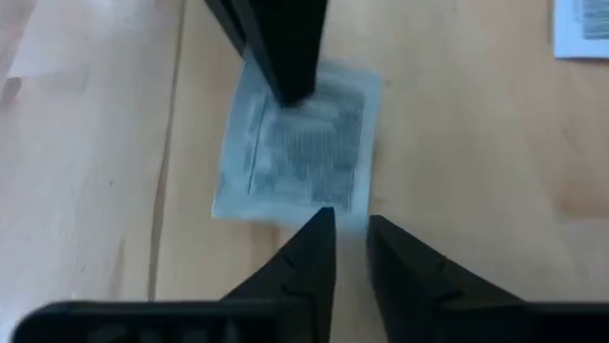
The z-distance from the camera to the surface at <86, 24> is 17.4 cm.
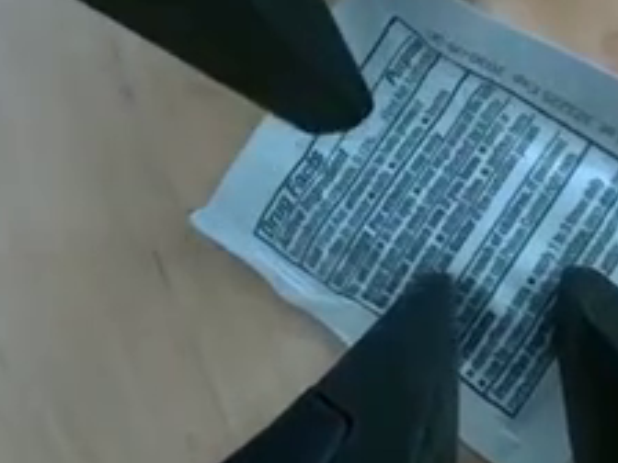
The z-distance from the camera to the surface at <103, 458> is 11.3 cm.
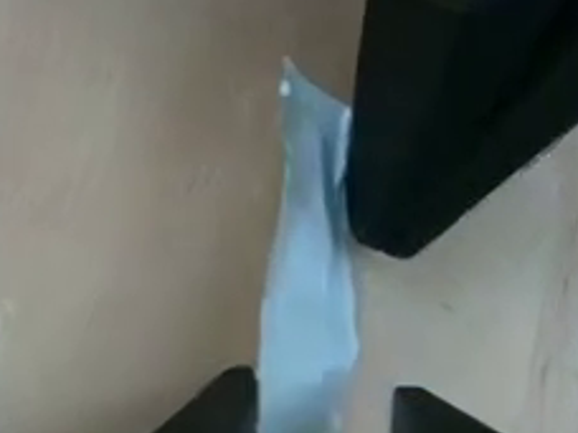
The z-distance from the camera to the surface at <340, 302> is 12.1 cm.
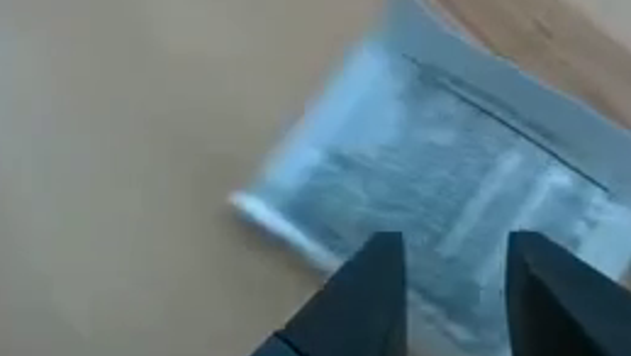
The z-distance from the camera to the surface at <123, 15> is 14.3 cm.
